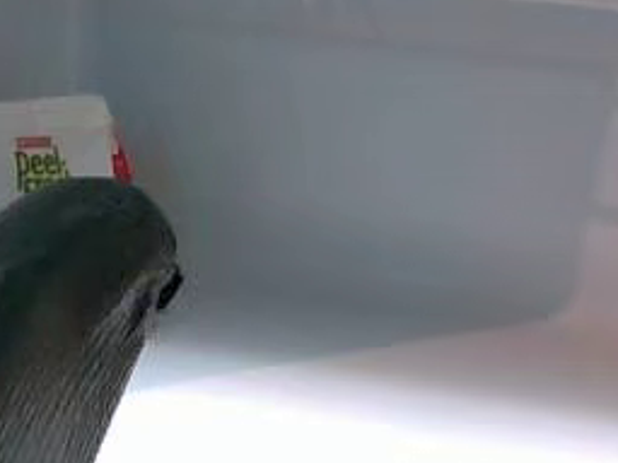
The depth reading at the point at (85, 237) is 3.4 inches.
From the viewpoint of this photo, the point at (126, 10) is 19.0 inches away.
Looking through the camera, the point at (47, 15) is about 18.8 inches away.
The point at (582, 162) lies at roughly 18.5 inches from the camera.
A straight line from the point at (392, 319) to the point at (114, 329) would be 16.3 inches long.
